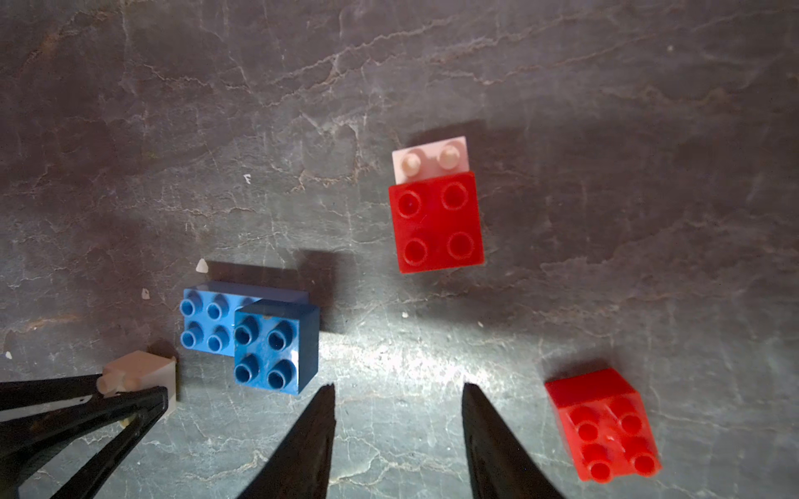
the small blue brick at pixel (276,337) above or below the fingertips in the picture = above
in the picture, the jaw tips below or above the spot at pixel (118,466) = above
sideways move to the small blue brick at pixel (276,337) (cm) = left 5
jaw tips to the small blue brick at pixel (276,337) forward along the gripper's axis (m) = 0.03
